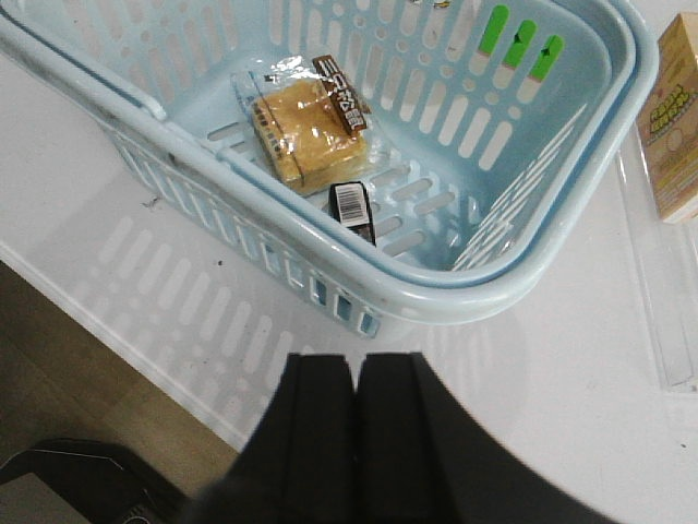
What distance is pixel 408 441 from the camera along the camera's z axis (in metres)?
0.085

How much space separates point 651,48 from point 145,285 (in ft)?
1.153

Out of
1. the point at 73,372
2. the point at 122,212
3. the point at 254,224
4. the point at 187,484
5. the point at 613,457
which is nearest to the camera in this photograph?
the point at 254,224

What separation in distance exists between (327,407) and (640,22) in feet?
0.966

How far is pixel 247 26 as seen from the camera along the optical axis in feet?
1.484

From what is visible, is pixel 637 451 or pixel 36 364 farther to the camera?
pixel 36 364

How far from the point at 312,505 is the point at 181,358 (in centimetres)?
32.7

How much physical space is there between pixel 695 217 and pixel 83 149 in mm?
515

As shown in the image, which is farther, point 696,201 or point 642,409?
point 696,201

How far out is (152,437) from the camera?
1.081 metres

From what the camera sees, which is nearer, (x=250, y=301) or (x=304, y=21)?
(x=250, y=301)

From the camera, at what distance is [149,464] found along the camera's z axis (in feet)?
3.473

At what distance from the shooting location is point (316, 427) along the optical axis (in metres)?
0.087

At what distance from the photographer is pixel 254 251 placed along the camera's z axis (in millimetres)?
381

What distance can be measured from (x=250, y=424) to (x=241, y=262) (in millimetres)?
118

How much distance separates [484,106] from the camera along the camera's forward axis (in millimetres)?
386

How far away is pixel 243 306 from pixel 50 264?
14.4 cm

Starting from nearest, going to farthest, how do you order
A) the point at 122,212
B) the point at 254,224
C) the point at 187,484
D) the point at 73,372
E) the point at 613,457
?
1. the point at 254,224
2. the point at 613,457
3. the point at 122,212
4. the point at 187,484
5. the point at 73,372

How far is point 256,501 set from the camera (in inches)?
2.72

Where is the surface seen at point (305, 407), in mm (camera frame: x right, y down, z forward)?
(-7, 27, 92)

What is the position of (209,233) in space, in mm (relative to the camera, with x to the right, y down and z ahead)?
(-104, -12, 410)

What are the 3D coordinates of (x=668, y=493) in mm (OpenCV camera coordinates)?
(218, 165, 366)

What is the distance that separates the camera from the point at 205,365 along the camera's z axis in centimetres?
37.5
